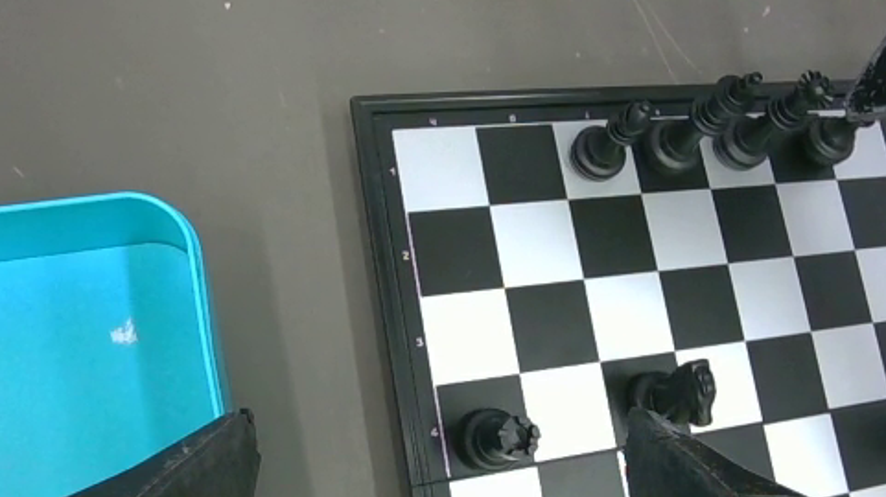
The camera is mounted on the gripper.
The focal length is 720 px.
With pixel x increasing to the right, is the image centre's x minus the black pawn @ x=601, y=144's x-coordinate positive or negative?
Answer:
negative
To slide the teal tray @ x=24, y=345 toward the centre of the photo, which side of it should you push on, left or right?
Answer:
left
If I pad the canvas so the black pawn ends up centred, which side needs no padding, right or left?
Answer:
left
